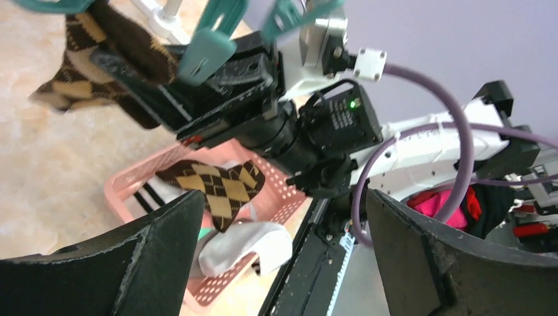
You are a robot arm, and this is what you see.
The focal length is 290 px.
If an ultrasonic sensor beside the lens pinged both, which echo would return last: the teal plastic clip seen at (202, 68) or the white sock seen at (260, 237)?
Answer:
the white sock
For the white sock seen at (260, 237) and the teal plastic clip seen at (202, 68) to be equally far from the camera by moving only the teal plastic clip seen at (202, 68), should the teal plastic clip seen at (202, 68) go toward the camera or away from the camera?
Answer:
away from the camera
